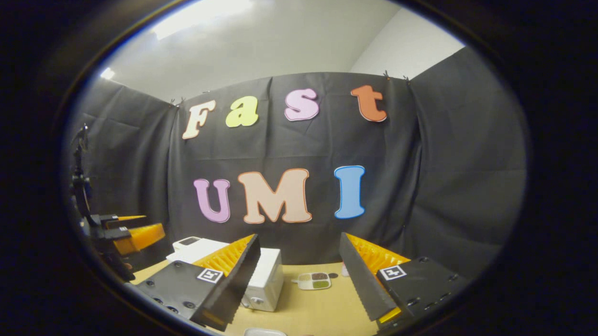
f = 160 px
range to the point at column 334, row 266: 67 cm
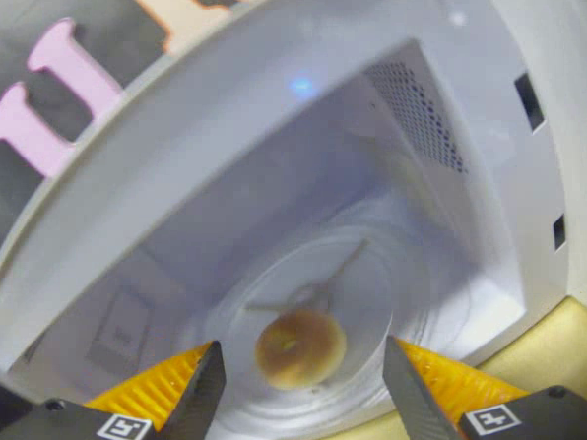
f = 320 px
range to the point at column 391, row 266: 25 cm
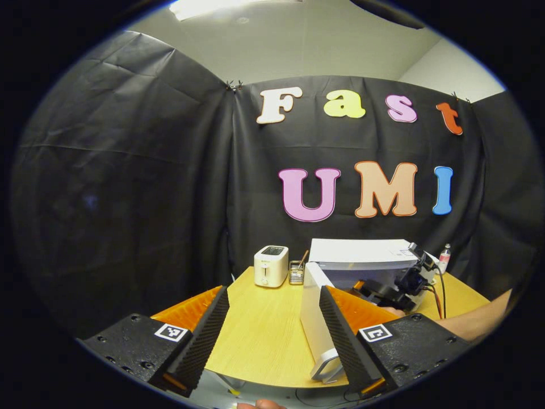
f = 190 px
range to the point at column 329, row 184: 84 cm
